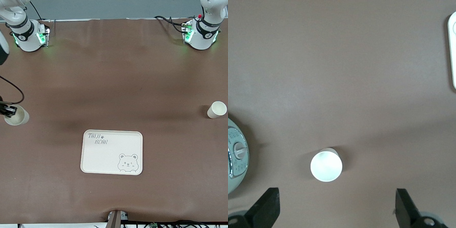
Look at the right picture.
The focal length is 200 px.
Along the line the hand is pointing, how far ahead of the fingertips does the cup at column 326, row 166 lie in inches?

12.3

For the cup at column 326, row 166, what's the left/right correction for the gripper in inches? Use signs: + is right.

-1.9

